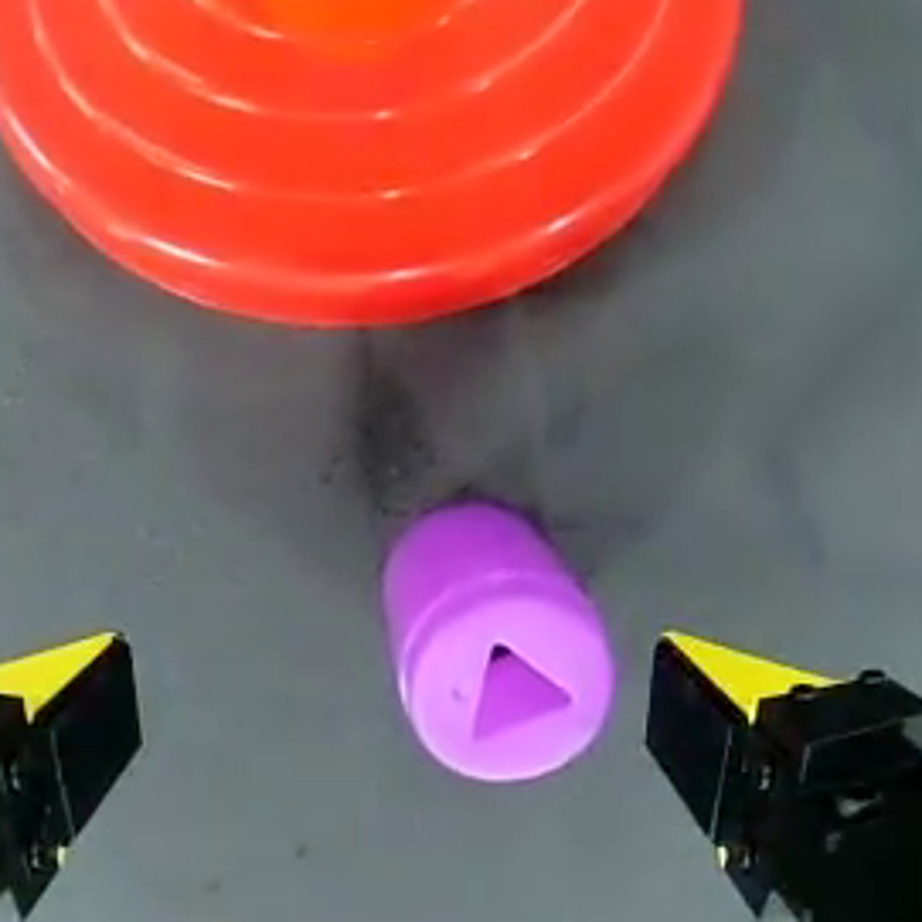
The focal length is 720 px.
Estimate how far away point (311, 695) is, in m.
0.14
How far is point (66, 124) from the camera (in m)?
0.11
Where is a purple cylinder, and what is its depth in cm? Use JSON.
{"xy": [495, 641], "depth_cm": 8.8}
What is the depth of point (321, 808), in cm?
14.0
